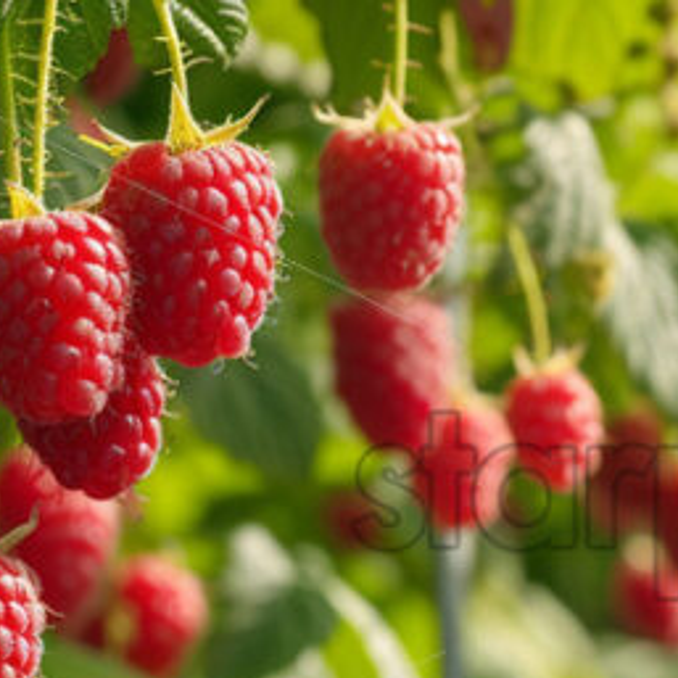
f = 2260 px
which nearer the raspberry at column 196, row 246 or the thorny stem at column 531, row 291 = raspberry
true length of the raspberry at column 196, row 246 (centimeters) = 2
